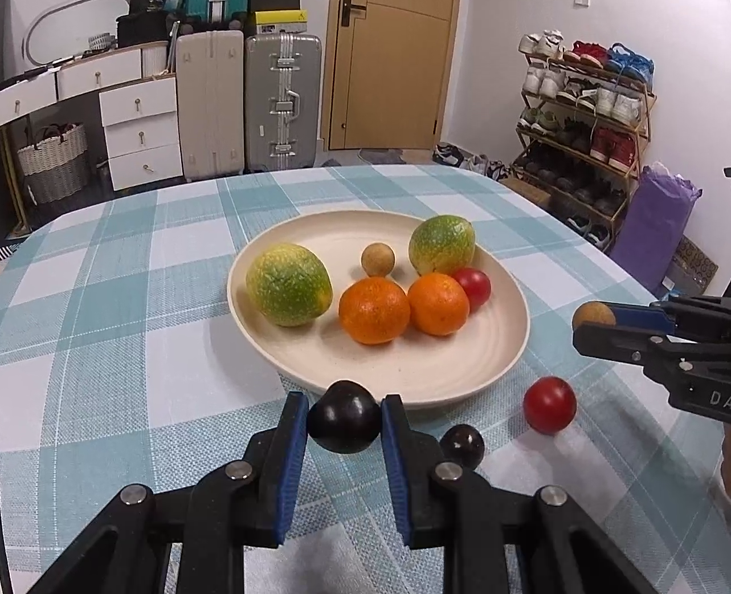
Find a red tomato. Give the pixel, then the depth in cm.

(x=550, y=405), 19.7 centimeters

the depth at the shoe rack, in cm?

160.3 centimeters

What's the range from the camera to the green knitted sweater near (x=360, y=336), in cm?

not visible

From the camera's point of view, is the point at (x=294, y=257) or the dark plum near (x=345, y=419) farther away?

the point at (x=294, y=257)

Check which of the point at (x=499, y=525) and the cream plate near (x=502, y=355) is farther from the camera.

the cream plate near (x=502, y=355)

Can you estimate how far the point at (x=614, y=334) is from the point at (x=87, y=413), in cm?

33.2 centimeters

